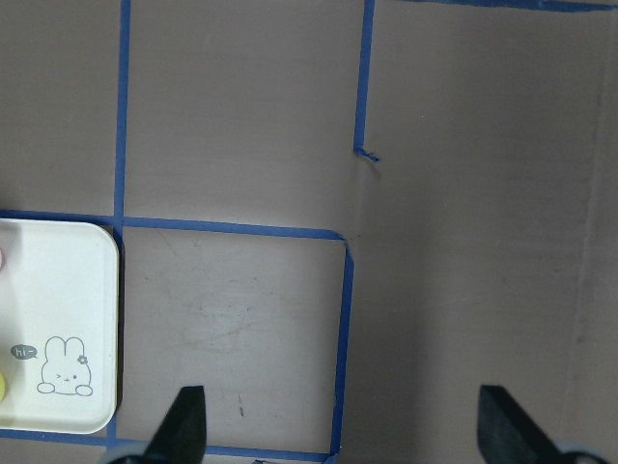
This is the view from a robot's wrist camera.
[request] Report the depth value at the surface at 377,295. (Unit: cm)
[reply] 46.5
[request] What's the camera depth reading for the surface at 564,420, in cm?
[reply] 47.3
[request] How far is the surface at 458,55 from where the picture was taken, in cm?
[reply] 44.4
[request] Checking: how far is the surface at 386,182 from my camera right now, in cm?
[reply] 45.5
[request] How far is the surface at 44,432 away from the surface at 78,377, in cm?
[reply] 7.6
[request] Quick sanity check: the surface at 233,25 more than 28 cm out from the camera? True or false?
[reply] True
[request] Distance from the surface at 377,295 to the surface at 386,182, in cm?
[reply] 11.7
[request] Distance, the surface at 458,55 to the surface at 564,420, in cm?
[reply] 39.5
